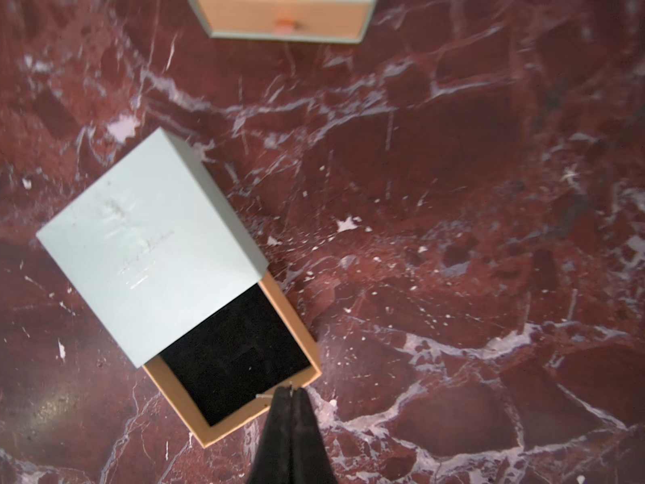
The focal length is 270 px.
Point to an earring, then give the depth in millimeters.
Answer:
(263, 395), 169 millimeters

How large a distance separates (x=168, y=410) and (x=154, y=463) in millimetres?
46

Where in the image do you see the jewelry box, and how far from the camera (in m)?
(149, 247), 0.139 m

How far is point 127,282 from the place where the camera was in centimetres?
14.1

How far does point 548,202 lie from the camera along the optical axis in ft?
0.63

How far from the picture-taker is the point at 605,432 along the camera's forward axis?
217 mm

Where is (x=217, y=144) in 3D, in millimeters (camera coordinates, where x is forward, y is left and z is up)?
(169, 68, 59)

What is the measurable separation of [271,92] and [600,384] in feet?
0.94

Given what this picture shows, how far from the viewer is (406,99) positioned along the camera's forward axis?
176 mm

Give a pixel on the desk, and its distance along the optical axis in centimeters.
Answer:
(476, 188), 18.7 centimeters

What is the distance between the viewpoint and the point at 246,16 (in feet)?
0.47

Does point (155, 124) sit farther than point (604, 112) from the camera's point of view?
No

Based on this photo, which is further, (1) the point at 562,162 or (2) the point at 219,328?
(1) the point at 562,162

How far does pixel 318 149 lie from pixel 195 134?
80 mm

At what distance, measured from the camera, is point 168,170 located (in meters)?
0.14

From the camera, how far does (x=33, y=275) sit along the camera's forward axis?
170mm

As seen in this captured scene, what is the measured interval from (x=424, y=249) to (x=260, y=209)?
11.1cm

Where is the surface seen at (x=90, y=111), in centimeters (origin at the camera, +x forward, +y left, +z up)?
(15.9, 15.1, 7.9)

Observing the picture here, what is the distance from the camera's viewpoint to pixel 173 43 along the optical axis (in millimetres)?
159
